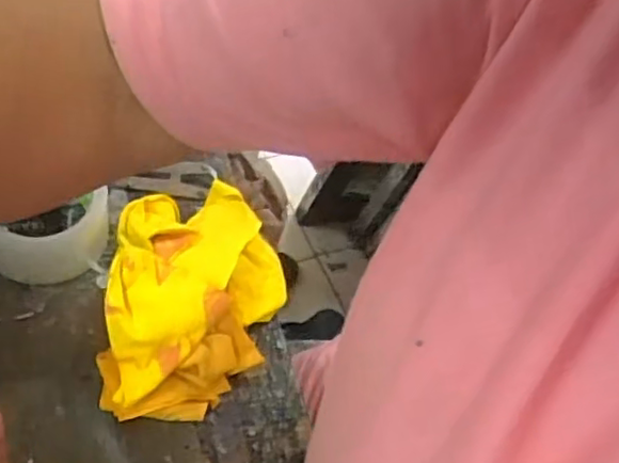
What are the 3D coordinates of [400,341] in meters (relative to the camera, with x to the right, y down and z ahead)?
(0.037, 0.047, 0.304)

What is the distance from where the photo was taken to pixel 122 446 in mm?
435

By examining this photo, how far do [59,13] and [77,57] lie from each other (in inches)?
0.63

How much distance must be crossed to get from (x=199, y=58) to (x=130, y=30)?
26 millimetres

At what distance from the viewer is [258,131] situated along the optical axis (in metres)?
0.275

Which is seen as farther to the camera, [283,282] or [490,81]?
[283,282]

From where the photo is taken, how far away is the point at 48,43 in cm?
23.0

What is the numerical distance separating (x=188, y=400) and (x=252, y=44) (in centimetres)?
27.8

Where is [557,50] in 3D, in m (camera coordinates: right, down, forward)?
(0.074, -0.055, 0.241)

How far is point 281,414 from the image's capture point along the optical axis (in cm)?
47.8

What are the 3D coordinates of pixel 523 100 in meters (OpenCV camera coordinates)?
(0.068, -0.042, 0.252)

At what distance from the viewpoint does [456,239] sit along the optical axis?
283 millimetres

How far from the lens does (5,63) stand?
0.220m

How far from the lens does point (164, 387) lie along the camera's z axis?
17.62 inches

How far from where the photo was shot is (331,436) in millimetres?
372

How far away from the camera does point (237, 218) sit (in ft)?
1.764

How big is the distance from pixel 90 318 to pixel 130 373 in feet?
0.209

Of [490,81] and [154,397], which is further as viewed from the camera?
[154,397]

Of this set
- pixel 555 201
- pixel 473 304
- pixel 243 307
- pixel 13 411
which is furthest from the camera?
pixel 243 307

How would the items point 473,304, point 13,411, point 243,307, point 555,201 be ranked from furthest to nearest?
point 243,307, point 13,411, point 473,304, point 555,201

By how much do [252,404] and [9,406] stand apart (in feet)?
0.549

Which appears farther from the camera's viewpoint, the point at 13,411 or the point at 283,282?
the point at 283,282

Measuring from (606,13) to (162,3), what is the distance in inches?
5.54
